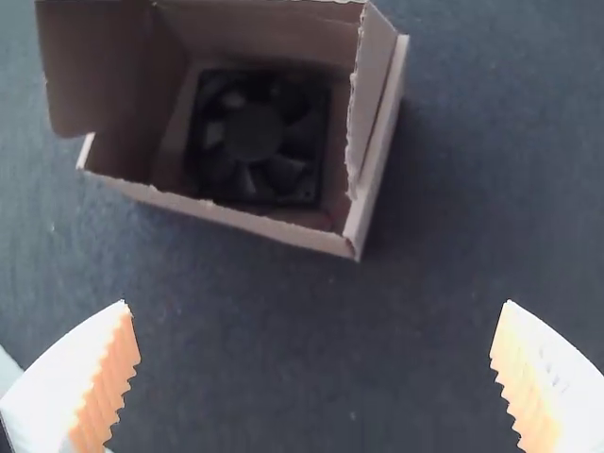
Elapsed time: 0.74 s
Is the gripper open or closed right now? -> The gripper is open, with its two fingers wide apart.
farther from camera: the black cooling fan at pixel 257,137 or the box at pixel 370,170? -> the black cooling fan
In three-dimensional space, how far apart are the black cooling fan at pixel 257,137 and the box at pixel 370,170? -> 9.9 centimeters
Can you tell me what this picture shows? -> An open cardboard box with a black cooling fan inside sits on a dark surface, with two ridged gripper fingers at the lower edges of the view.
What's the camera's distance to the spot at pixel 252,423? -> 33.6 centimeters
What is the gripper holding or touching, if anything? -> Nothing
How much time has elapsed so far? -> 0.74 s
